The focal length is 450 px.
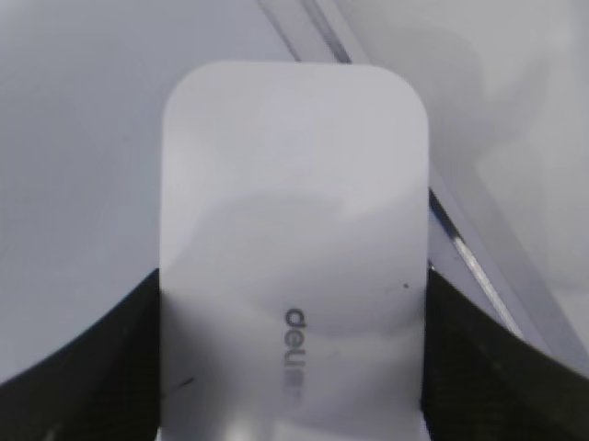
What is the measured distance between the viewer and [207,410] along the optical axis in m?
0.104

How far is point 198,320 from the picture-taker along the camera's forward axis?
4.13 inches

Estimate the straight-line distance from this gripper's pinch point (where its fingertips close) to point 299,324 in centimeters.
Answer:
1.4

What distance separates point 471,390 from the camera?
8.1 cm

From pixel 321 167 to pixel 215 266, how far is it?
0.034m

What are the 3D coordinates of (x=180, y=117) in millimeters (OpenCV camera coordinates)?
(-27, -20, 104)

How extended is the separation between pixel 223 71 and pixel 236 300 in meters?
0.054

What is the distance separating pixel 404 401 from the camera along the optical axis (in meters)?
0.106

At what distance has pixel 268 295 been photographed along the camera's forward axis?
0.106 meters

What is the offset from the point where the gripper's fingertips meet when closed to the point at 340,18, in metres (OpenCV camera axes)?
(0.014, -0.081, 0.015)

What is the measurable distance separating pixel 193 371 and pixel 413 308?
5.3cm

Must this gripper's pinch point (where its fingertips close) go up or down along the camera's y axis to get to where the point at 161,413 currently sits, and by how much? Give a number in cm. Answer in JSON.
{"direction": "down", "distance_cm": 2.2}

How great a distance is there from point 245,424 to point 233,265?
0.120 feet

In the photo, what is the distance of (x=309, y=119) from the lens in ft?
0.346

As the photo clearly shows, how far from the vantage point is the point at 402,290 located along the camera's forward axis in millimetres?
106

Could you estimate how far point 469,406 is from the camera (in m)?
0.082

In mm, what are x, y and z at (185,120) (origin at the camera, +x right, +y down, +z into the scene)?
(-26, -19, 104)

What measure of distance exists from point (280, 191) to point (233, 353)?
40 mm

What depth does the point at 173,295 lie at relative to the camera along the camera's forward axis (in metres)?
0.103

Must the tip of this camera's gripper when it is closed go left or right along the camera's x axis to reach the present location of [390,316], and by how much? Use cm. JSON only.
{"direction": "right", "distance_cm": 2.3}

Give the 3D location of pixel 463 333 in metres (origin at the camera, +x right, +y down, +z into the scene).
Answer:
(0.031, 0.025, 0.086)

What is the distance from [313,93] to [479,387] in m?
0.069
